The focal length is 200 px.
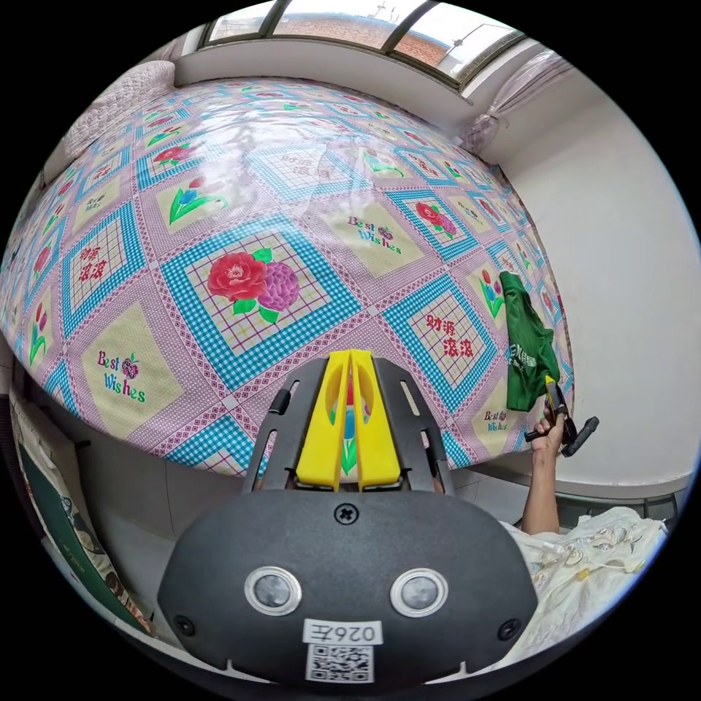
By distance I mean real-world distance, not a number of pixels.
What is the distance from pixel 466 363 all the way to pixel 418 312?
16.9 centimetres

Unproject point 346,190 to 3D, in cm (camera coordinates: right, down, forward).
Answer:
(-1.6, -40.6, 40.6)

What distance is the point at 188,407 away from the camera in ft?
0.78

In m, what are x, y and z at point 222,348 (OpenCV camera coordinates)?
(-0.191, -0.011, 0.265)

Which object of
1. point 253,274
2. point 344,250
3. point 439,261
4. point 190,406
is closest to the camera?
point 190,406

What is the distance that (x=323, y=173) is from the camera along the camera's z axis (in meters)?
0.39

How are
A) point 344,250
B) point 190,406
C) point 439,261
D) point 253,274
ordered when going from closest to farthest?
point 190,406
point 253,274
point 344,250
point 439,261

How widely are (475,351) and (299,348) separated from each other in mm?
404

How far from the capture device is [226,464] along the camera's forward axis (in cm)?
24.2

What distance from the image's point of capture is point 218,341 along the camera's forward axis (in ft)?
0.86

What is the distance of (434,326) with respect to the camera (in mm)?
412

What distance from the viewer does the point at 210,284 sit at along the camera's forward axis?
0.27 m

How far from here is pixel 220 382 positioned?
10.20 inches

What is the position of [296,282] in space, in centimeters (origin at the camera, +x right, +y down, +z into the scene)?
(-9.4, -12.1, 32.0)

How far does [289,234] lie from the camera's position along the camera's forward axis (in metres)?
0.33

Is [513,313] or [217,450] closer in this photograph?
[217,450]

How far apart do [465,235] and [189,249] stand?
0.75m

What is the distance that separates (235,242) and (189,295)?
0.12m

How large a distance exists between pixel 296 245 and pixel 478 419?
1.806 ft

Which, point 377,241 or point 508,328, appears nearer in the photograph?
point 377,241

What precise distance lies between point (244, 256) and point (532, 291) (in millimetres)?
1068

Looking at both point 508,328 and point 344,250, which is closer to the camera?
point 344,250

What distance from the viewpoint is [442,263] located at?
46.6 cm
